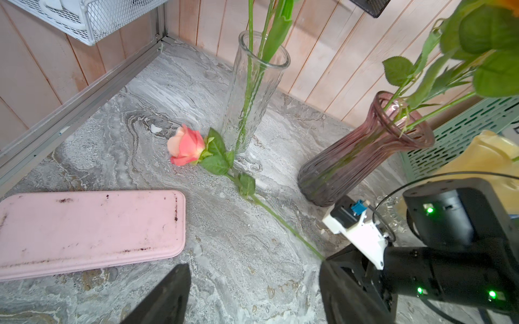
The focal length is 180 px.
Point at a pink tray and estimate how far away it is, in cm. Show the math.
Pixel: (84, 232)
Endpoints: (91, 191), (93, 269)
Span in the image = sqrt((93 - 91)^2 + (269 - 191)^2) = 78 px
Physical span: about 9.2 cm
Distance = focal length * physical span / span in the image = 180 * 9.2 / 78 = 21.2 cm
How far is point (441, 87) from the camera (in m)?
0.18
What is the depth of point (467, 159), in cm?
30.2
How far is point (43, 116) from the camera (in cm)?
33.4
